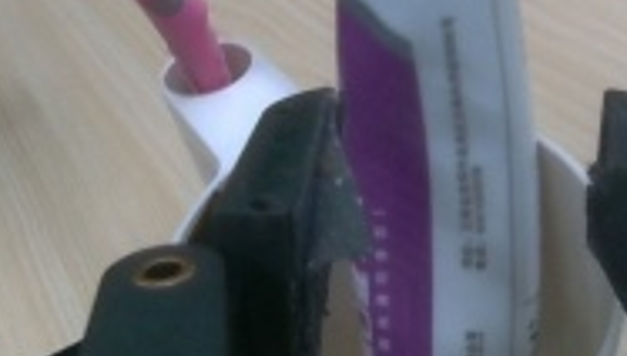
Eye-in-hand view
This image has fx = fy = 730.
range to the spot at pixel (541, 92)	0.281 m
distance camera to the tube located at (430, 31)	0.116 m
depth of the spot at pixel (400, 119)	0.107 m
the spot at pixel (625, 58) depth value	0.284 m
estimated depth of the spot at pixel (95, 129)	0.327 m
